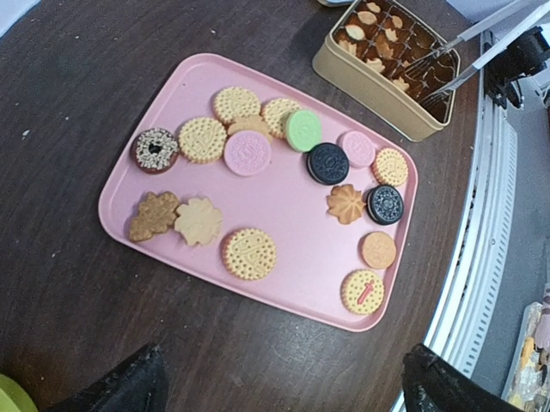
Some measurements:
> Please determine whether the point at (106, 171) is closer to the camera than the point at (351, 152).
yes
> Please determine whether the point at (458, 240) is closer to the camera than the point at (210, 24).
no
> Please determine whether the point at (407, 241) is closer to the camera than the point at (201, 343).
no
> The point at (379, 329) is how far from the camera? I need it in cm. Answer in a sentence.
From the lens, the point at (379, 329) is about 29.5cm away.
> What is the direct line distance between the point at (407, 241) and the point at (210, 24)? I need it in cm. Answer in a sentence.
The Euclidean distance from the point at (407, 241) to the point at (210, 24) measures 36.4cm.
